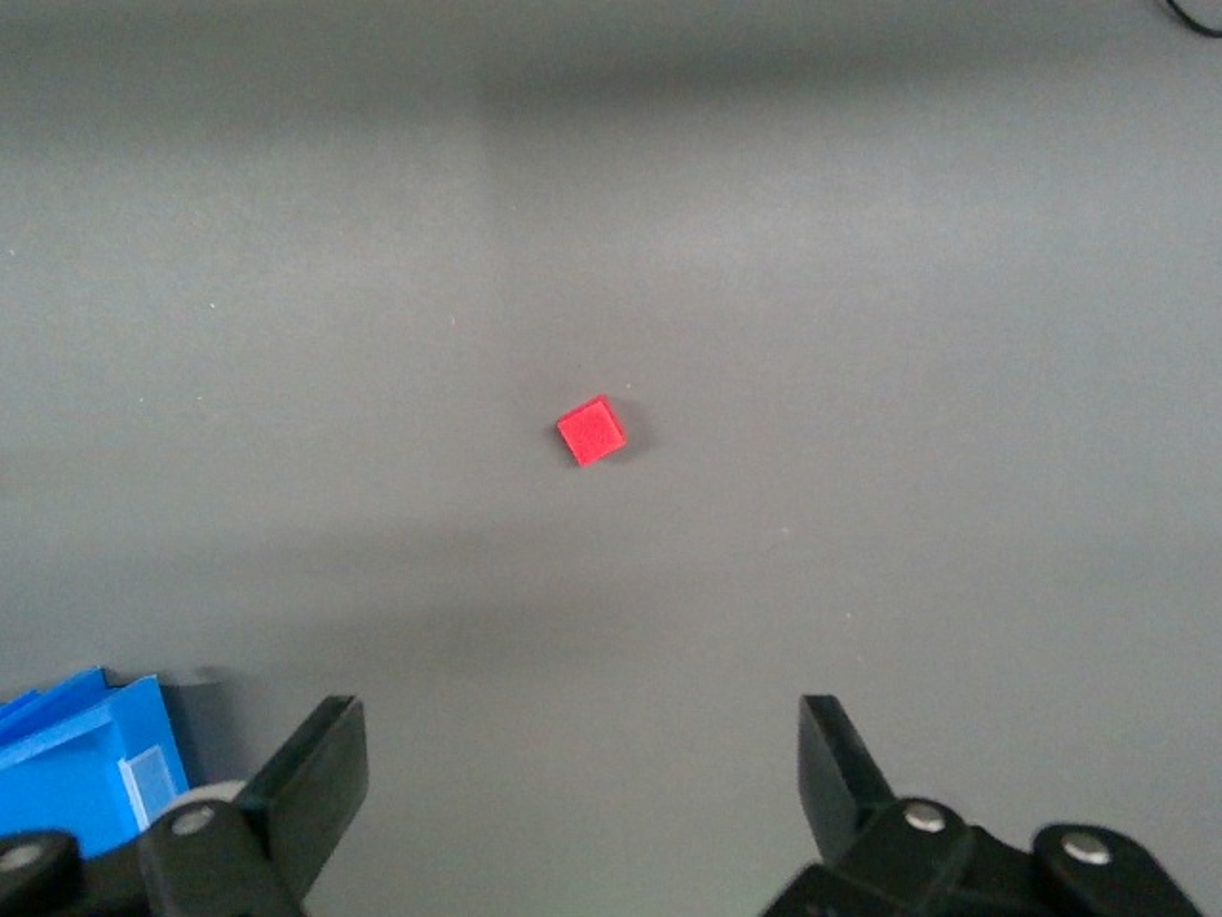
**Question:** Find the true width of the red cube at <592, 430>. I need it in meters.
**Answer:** Around 0.039 meters across.

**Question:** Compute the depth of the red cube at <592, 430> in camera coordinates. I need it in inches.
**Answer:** Close to 21.3 inches.

